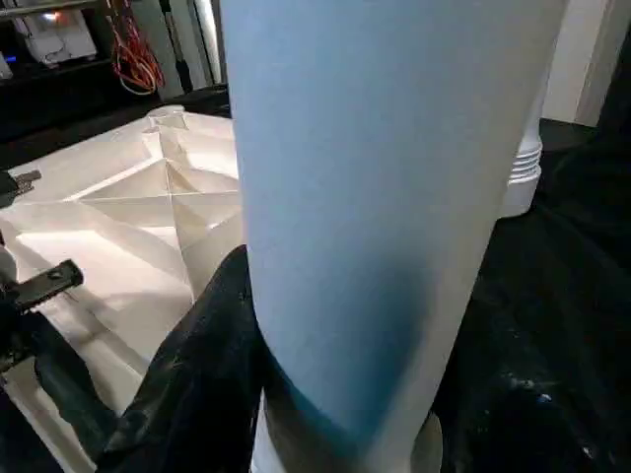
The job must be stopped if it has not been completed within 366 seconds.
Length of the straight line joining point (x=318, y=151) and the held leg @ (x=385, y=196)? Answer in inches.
0.4
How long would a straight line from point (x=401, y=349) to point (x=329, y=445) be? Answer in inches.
1.0
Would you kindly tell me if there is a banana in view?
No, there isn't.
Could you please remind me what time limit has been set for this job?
The time limit for this job is 366 seconds.
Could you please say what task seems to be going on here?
Assembling furniture parts.
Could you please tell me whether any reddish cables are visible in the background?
Yes, there are some reddish cables in the background.
